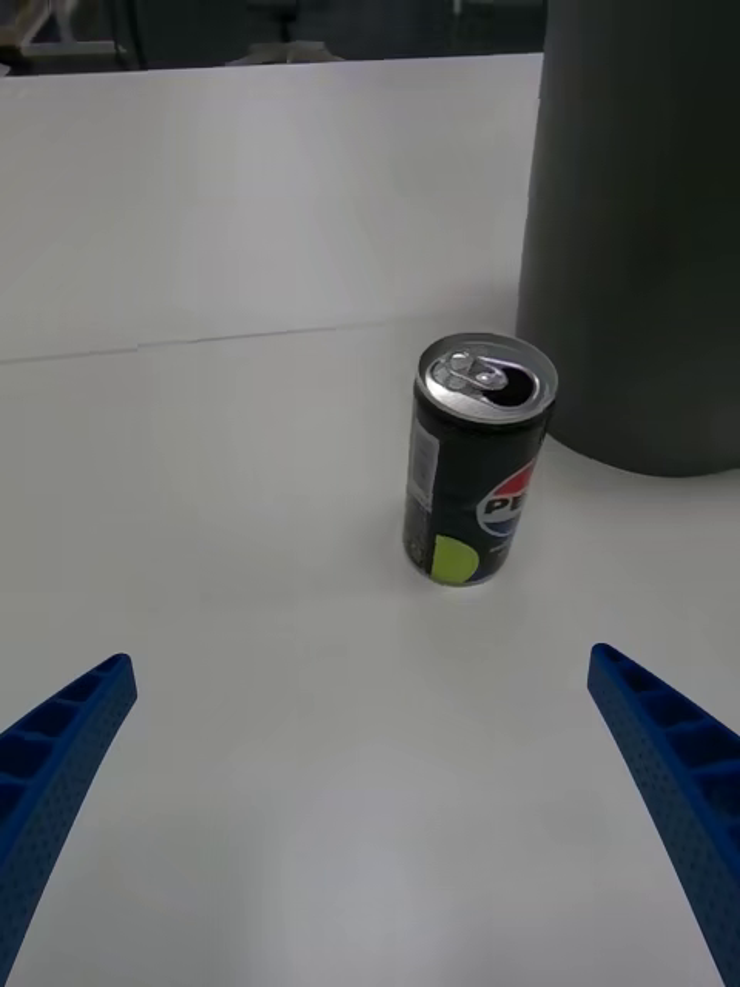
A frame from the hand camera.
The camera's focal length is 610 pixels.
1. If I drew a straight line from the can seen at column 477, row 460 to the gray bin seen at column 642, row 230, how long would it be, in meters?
0.123 m
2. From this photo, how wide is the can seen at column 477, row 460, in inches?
1.9 in
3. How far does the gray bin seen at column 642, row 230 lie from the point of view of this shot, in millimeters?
247 mm
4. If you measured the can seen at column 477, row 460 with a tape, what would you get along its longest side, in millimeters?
112 mm
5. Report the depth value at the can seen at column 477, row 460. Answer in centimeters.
22.2 cm
